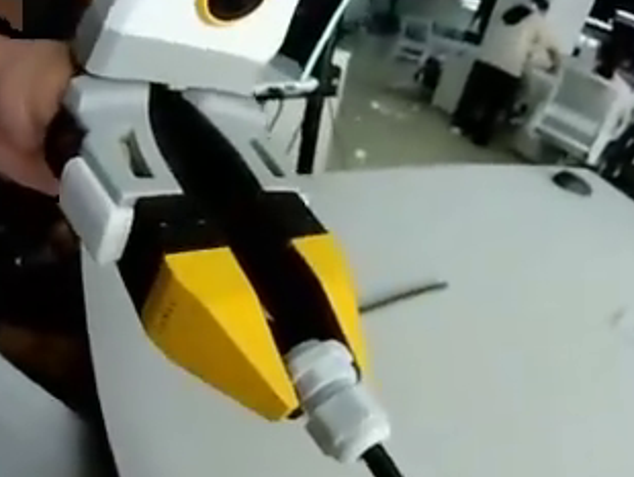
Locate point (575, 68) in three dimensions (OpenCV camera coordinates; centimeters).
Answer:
(151.1, -119.2, 226.7)

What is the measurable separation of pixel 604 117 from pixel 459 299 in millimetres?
2486

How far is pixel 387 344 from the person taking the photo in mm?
394

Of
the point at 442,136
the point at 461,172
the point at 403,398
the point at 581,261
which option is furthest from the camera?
the point at 442,136

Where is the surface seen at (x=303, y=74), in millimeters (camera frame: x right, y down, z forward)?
(-29, -235, 592)

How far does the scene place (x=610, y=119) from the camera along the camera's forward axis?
222.0 cm

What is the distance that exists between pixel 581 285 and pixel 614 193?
60.5cm

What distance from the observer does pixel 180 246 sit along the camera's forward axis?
104 millimetres

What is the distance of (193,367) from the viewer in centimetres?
10.3

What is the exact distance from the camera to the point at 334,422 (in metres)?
0.096

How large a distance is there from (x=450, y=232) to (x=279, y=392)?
53.9cm

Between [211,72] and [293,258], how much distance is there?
8.9cm

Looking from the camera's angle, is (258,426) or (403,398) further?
(403,398)

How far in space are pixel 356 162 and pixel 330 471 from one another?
8.159ft

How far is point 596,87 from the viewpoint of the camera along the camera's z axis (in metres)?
2.198

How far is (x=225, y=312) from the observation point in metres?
0.099

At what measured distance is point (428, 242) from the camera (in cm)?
55.9

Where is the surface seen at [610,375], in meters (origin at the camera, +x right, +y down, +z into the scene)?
(0.322, 0.140, 0.381)

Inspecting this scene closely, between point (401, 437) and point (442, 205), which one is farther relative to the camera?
point (442, 205)

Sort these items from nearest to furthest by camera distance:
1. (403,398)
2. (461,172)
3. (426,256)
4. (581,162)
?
(403,398) → (426,256) → (461,172) → (581,162)

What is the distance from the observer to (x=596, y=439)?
307 millimetres

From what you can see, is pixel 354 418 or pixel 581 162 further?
pixel 581 162

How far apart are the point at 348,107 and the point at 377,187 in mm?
3191
